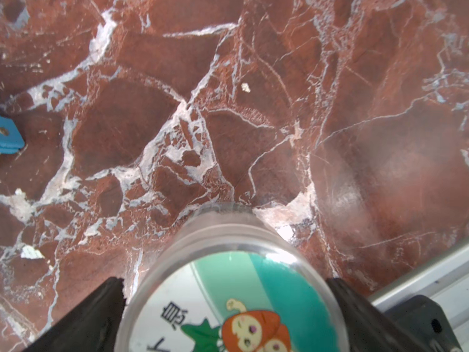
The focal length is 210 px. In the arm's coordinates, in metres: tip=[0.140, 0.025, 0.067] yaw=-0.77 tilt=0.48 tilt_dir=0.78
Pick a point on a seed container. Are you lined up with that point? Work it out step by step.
Seed container: at (231, 301)
Spot straight below the gripper: (224, 286)
Error right in the picture ≈ 0.002 m
Error up in the picture ≈ 0.009 m, ignoring height (the point only appears below the landing spot because of the viewpoint)
Picture right, in the arm's axes = (cos(yaw), sin(yaw)) = (cos(-0.77), sin(-0.77)) = (0.718, -0.696)
Picture up, in the arm's axes = (-sin(yaw), cos(yaw)) = (0.696, 0.718)
Move = error right × picture right + error up × picture up = 0.002 × (0.718, -0.696) + 0.009 × (0.696, 0.718) = (0.008, 0.005) m
Goal = tip + move = (0.140, 0.025) + (0.008, 0.005) = (0.148, 0.030) m
Length of the move = √(0.008² + 0.005²) = 0.009 m
Lined up (within 0.02 m)? 0.009 < 0.02, so yes
